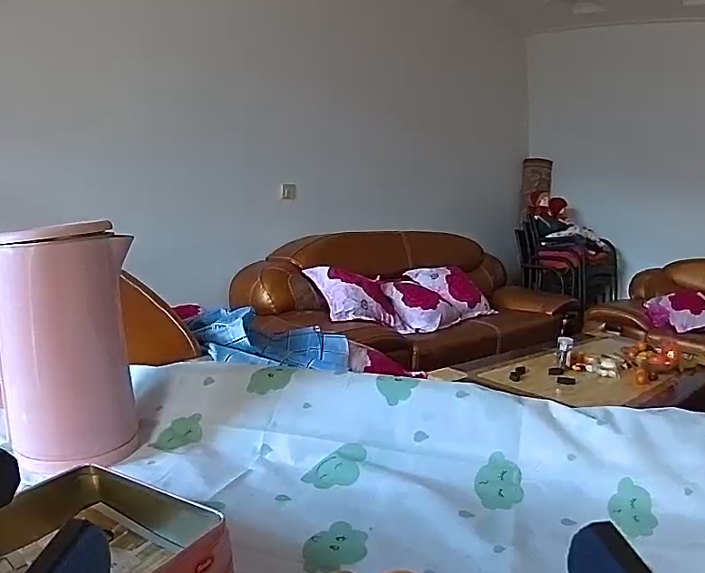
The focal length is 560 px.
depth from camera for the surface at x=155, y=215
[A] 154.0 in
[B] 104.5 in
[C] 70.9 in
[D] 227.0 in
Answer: [B] 104.5 in
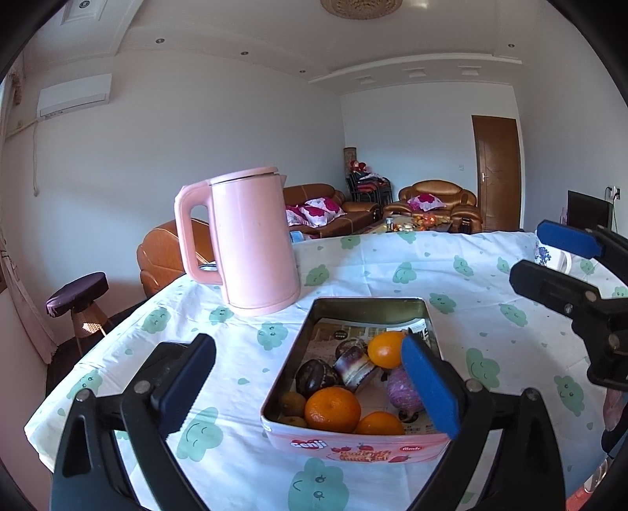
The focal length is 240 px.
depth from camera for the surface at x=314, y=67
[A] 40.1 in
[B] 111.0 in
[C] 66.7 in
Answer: [B] 111.0 in
